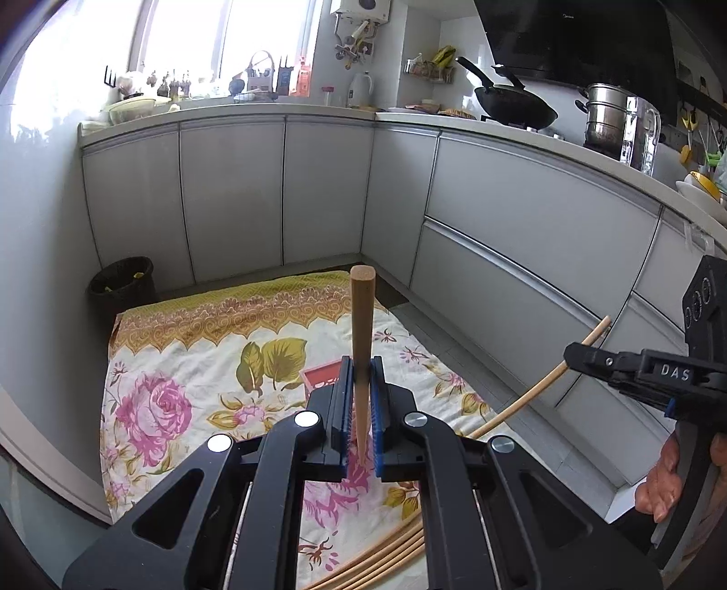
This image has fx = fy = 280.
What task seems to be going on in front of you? Wooden sticks seem to be getting picked up with two grippers.
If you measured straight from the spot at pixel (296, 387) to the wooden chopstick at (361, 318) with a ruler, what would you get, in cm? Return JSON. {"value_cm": 36.9}
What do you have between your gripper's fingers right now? I have a wooden stick between my gripper's fingers.
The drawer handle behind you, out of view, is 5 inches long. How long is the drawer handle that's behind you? The drawer handle behind me is 5 inches long.
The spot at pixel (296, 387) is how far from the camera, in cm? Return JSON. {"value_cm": 42.6}
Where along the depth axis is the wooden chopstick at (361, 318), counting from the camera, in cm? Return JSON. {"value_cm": 10.0}
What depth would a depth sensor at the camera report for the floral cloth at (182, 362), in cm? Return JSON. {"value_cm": 41.5}
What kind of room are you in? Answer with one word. Kitchen
